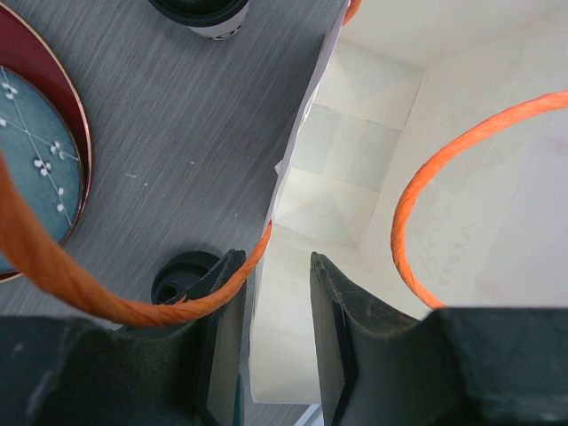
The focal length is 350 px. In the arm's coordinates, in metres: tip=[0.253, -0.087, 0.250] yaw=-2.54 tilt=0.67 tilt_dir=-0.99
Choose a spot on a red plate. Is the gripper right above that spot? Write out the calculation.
Red plate: pixel (24, 53)
Where the gripper would land: (275, 187)
Gap right in the image ≈ -0.240 m
Gap up in the image ≈ 0.132 m
Image right, in the arm's axes = (cos(yaw), sin(yaw)) = (cos(-2.54), sin(-2.54)) = (-0.824, -0.566)
Image up, in the arm's axes = (-sin(yaw), cos(yaw)) = (0.566, -0.824)
Move = gap right × image right + gap up × image up = -0.240 × (-0.824, -0.566) + 0.132 × (0.566, -0.824) = (0.272, 0.027) m
New position = tip + move = (0.253, -0.087) + (0.272, 0.027) = (0.525, -0.060) m
Distance to move = √(0.272² + 0.027²) = 0.273 m
Lined up (within 0.02 m)? 0.273 ≥ 0.02, so no
